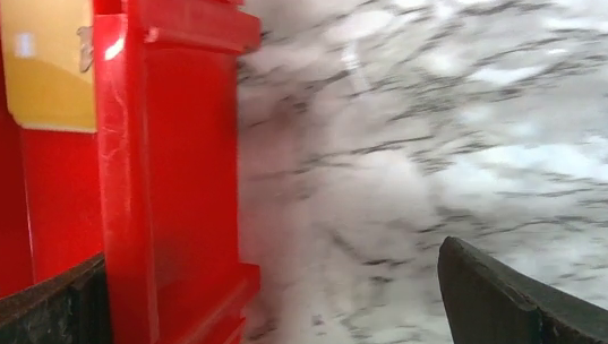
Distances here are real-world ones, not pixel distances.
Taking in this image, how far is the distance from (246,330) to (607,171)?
0.141 meters

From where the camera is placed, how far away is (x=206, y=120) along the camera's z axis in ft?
0.501

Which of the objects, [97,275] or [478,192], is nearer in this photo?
[97,275]

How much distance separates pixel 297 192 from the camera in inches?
7.11

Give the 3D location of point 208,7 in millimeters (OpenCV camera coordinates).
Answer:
(-26, -45, 136)

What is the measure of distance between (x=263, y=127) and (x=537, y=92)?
3.64 inches

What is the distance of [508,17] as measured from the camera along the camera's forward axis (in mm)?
152

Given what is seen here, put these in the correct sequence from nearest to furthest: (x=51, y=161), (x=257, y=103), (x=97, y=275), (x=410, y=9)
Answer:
(x=97, y=275)
(x=410, y=9)
(x=257, y=103)
(x=51, y=161)

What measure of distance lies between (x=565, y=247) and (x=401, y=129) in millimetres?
66

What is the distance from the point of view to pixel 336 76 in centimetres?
17.0

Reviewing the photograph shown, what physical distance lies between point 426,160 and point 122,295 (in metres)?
0.104

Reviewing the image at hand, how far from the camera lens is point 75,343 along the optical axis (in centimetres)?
10.1

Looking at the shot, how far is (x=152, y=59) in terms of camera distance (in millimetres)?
118

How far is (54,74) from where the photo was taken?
17.9 cm

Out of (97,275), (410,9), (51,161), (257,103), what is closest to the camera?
(97,275)

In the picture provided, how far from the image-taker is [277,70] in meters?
0.176

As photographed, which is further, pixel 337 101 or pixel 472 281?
pixel 337 101

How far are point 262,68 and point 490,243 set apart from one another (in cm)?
10.0

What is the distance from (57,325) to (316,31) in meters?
0.120

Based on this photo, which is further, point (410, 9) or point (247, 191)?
point (247, 191)

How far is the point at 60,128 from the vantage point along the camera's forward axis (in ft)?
0.615

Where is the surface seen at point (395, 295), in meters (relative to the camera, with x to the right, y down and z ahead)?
(0.033, 0.045, 0.176)

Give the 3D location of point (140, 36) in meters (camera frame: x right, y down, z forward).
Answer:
(-0.035, -0.029, 0.107)
